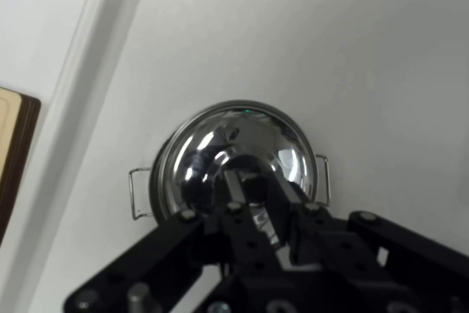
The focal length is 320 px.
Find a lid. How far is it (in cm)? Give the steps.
Pixel: (240, 136)
Edges: (153, 166), (309, 145)
Size in the image = sqrt((309 - 153)^2 + (166 - 145)^2) = 157 px
Physical size ≈ 9.5 cm
Depth = focal length * physical size / size in the image = 320 * 9.5 / 157 = 19.4 cm
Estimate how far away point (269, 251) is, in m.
0.095
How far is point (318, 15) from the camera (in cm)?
23.1
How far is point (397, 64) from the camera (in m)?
0.231
